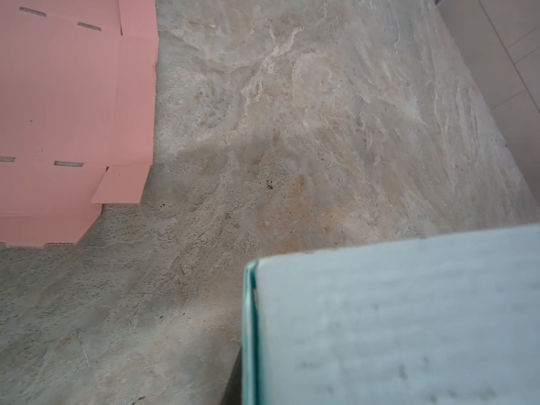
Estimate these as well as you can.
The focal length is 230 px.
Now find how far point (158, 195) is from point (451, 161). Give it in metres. 0.480 metres
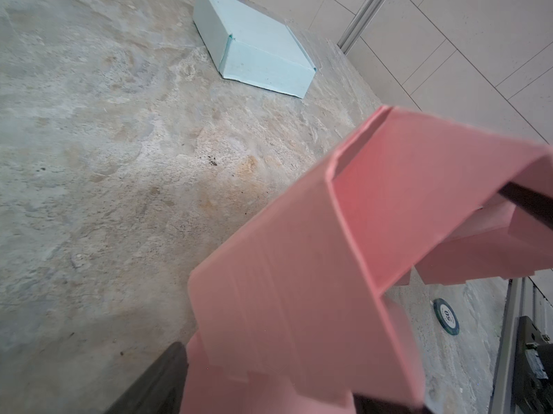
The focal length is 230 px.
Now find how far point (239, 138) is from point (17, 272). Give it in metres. 0.195 metres
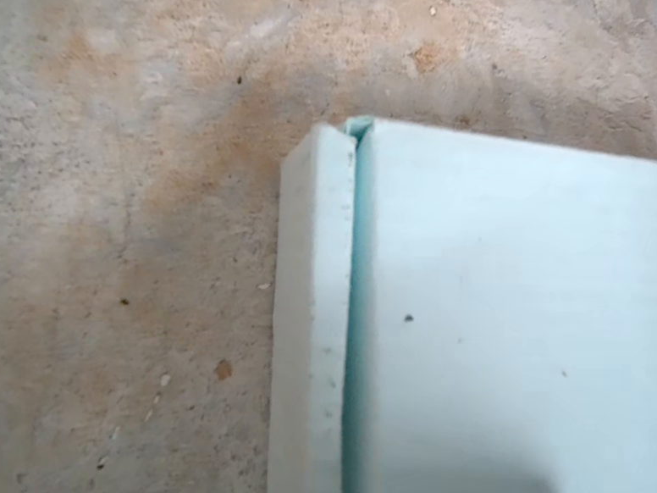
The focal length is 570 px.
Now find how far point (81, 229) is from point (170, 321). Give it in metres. 0.025 metres
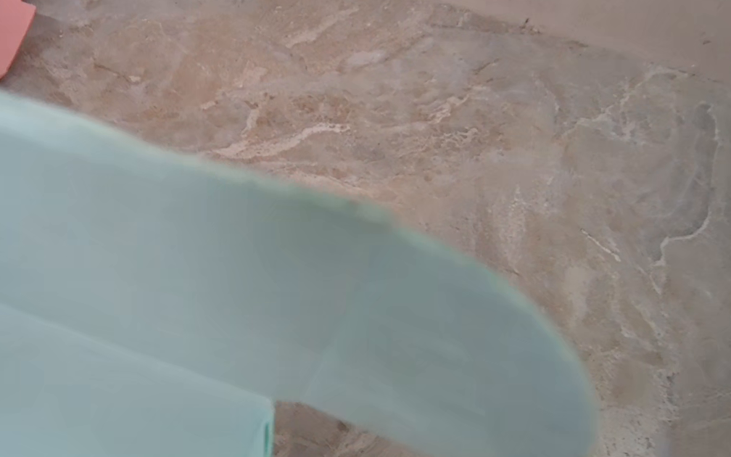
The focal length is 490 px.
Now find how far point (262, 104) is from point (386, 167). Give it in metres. 0.094 metres
